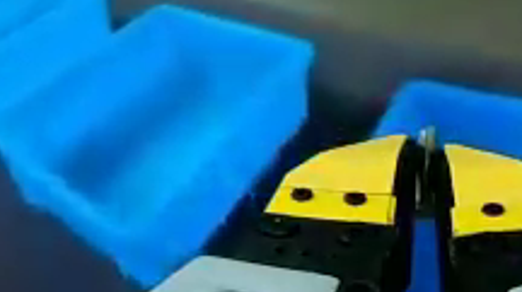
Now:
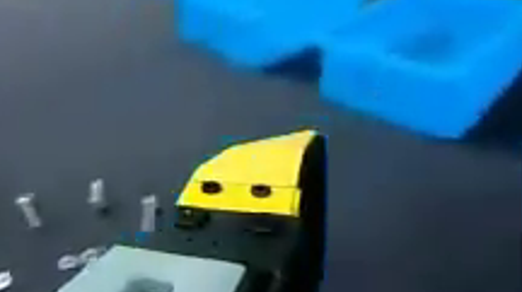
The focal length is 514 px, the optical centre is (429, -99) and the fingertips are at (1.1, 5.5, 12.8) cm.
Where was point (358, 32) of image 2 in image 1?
[76, 92]
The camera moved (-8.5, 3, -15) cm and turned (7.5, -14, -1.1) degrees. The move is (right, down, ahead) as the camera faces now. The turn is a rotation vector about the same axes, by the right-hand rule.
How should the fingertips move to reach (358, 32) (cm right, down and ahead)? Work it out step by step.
Same point in image 1: (76, 92)
Lens distortion: too large to triangulate
Depth: about 37.9 cm
Right of the camera: about -5.4 cm
Down from the camera: about 10.0 cm
Offset = (right, down, depth) - fingertips = (-5.4, 10.0, 37.9) - (1.1, 5.5, 12.8) = (-6.5, 4.5, 25.1) cm
Is that point where the fingertips would close? no
